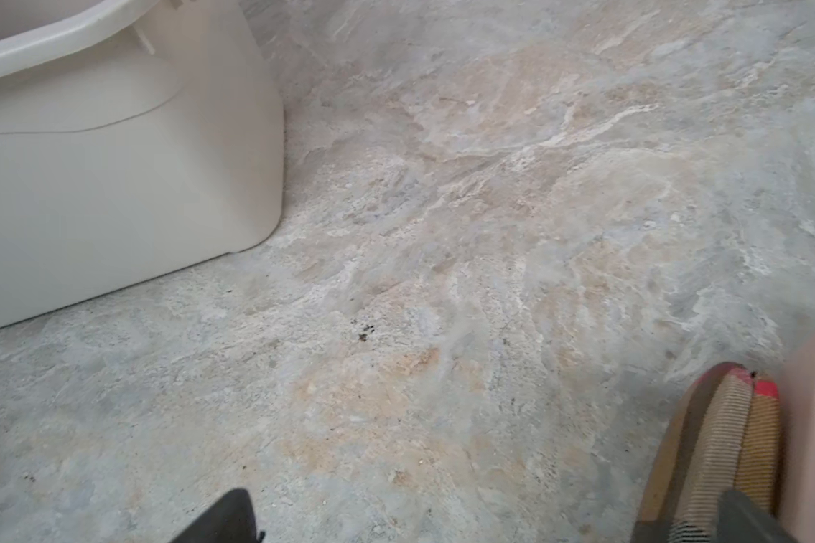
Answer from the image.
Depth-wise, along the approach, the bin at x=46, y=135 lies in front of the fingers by 17cm.
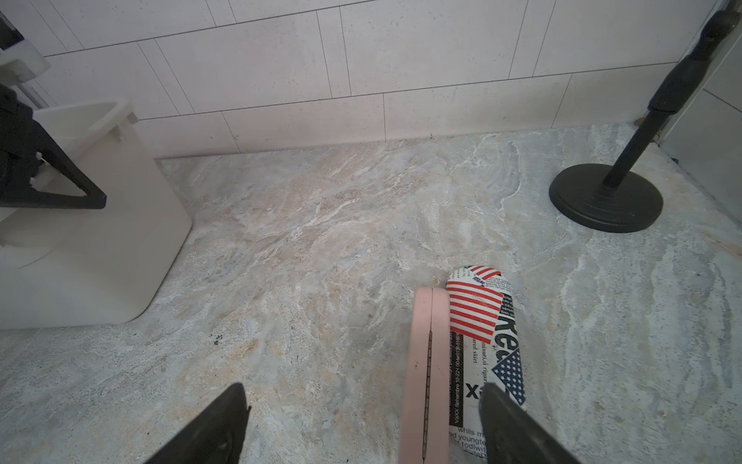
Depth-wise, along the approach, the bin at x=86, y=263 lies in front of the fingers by 16cm.
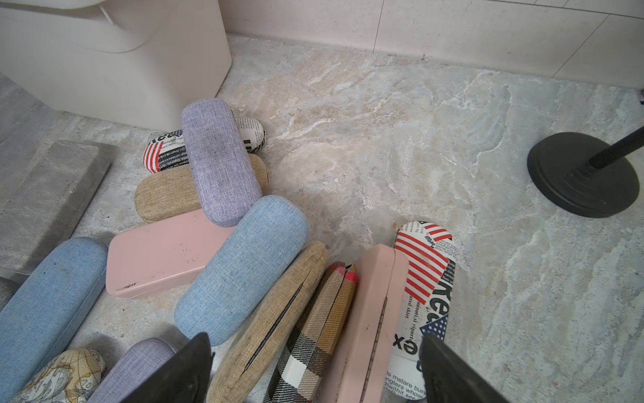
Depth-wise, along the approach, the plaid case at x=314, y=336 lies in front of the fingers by 6cm.
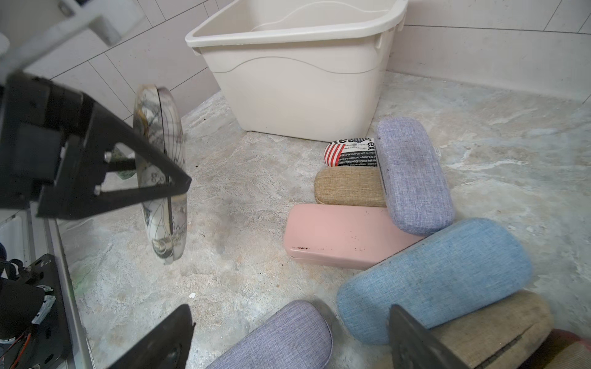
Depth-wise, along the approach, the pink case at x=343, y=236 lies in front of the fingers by 14cm.
